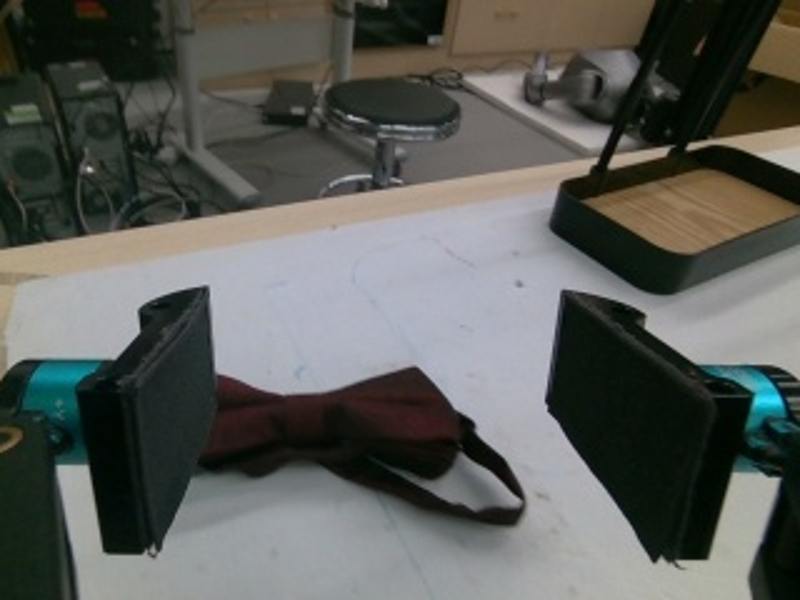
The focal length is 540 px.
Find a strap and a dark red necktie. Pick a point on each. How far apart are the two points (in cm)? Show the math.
Strap: at (363, 471), depth ~ 21.0 cm
Dark red necktie: at (383, 423), depth ~ 20.3 cm
Difference in the image plane ~ 2.1 cm
Depth difference = 21.0 - 20.3 = 0.7 cm
Straight-line distance = sqrt(difference in the image plane**2 + depth difference**2) = sqrt(2.1**2 + 0.7**2) = 2.2 cm
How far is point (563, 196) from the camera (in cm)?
35.5
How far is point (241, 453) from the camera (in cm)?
20.3
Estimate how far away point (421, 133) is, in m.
1.16
